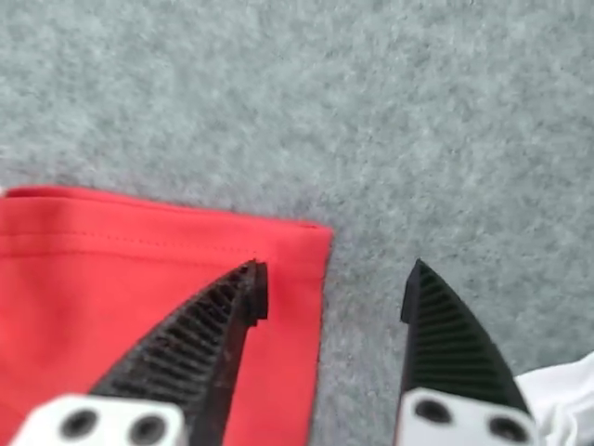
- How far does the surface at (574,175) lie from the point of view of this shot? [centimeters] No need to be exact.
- Approx. 14 centimeters
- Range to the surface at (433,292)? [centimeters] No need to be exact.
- Approx. 11 centimeters
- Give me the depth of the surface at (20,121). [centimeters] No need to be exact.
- Approx. 13 centimeters
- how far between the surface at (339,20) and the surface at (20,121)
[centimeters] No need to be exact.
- Approx. 10 centimeters
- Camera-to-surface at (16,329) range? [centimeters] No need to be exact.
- Approx. 13 centimeters
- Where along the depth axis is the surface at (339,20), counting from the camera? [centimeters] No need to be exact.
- Approx. 13 centimeters
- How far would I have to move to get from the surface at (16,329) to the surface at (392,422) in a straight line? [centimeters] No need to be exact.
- Approx. 13 centimeters
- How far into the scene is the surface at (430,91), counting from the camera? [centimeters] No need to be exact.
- Approx. 13 centimeters
